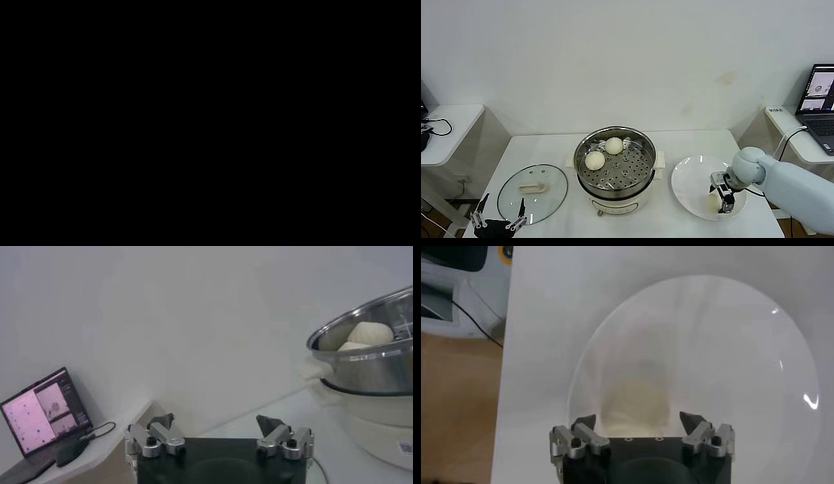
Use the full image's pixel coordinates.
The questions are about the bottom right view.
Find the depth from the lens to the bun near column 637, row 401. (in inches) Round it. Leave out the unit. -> 10
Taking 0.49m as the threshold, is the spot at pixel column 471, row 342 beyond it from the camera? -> Yep.
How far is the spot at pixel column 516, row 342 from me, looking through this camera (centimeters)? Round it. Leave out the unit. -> 23
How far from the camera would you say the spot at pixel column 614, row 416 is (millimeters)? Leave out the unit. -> 249
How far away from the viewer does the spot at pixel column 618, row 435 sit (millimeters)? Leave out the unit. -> 250
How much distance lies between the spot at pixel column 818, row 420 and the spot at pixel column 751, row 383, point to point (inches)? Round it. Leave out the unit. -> 4
